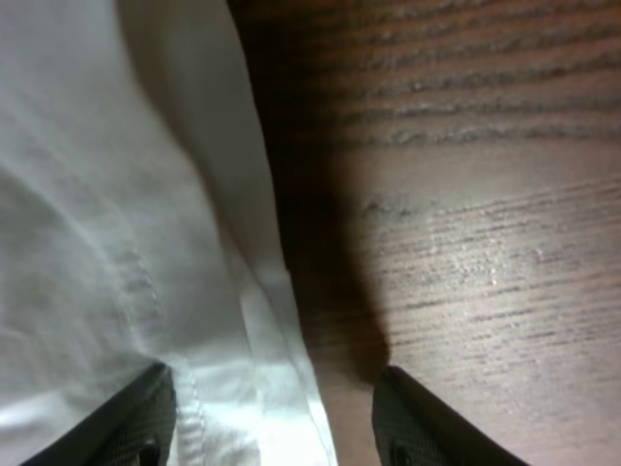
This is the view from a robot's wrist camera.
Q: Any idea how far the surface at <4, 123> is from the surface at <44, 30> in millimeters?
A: Approximately 18 mm.
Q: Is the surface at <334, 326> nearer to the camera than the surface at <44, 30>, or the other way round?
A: The surface at <44, 30>.
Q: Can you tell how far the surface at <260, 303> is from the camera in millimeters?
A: Approximately 87 mm.
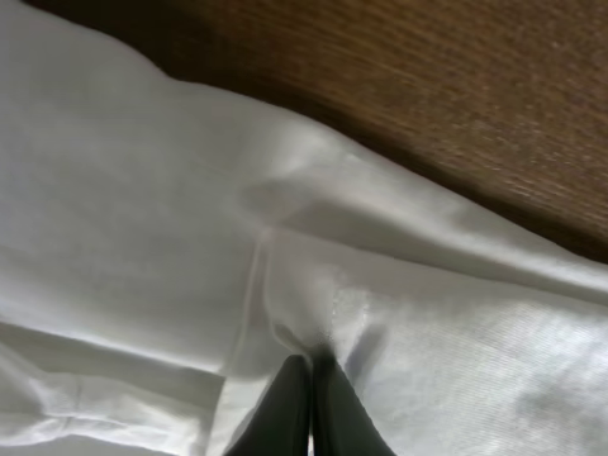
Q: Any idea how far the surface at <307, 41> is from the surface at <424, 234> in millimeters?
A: Approximately 55 mm.
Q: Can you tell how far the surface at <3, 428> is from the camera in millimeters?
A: Approximately 104 mm.
